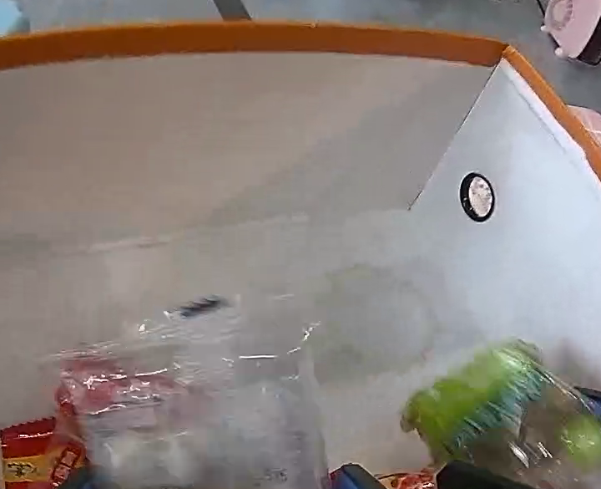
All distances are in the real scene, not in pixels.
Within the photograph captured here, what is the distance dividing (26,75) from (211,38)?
63 millimetres

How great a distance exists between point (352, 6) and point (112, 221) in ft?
3.989

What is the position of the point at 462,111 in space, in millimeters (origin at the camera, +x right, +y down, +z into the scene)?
(78, -64, 286)

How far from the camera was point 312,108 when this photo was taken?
251 millimetres

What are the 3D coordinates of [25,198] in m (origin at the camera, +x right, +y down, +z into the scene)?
(-0.106, -0.020, 0.225)

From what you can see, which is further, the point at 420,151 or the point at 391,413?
the point at 420,151

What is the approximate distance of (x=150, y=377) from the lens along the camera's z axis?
0.142 metres

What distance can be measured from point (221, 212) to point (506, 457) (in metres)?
0.162

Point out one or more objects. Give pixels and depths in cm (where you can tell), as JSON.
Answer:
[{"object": "orange-rimmed box", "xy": [136, 41], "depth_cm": 19.2}, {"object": "clear snack bag", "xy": [220, 456]}]

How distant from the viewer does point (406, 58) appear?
9.71 inches

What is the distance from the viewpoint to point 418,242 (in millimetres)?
320

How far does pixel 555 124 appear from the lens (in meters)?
0.242

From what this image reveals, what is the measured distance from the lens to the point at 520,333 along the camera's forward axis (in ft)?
0.901

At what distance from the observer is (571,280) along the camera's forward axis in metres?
0.246

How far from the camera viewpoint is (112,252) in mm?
264

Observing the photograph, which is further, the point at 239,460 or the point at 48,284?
the point at 48,284

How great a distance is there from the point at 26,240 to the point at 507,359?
0.636 ft

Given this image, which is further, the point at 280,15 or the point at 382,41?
the point at 280,15
